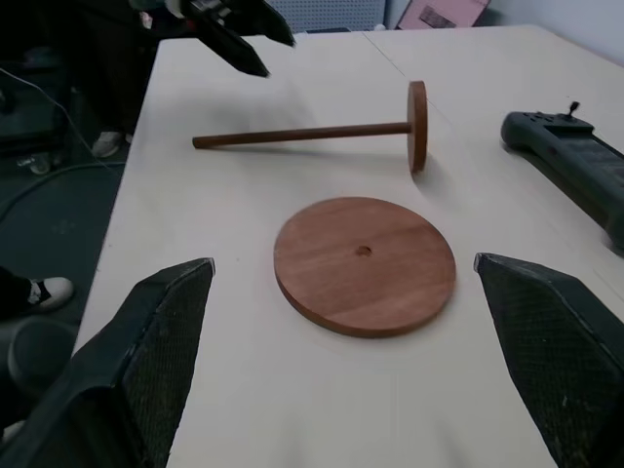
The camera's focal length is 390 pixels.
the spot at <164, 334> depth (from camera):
0.07 m
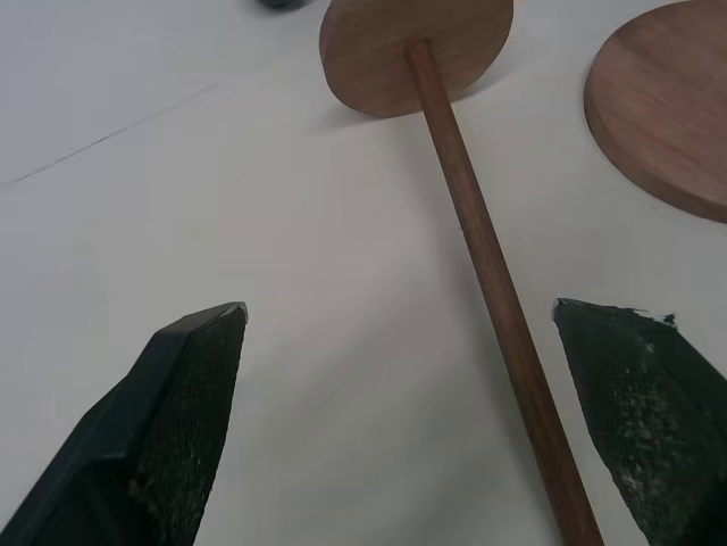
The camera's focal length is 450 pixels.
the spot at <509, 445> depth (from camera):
0.16 m
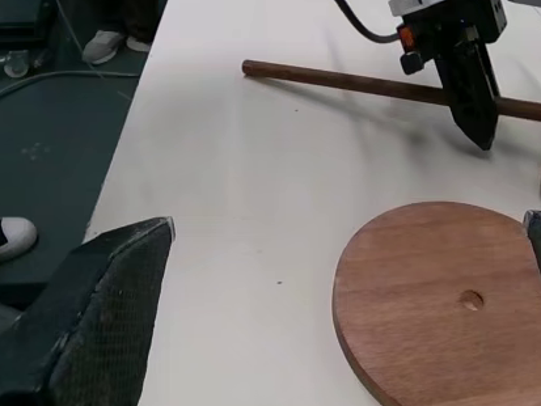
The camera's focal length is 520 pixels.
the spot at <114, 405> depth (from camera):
0.07 m
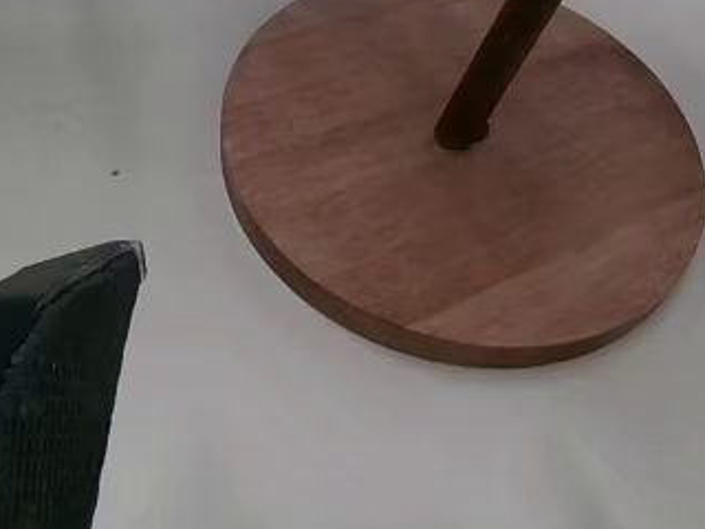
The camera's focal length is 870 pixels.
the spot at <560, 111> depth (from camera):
0.25 m
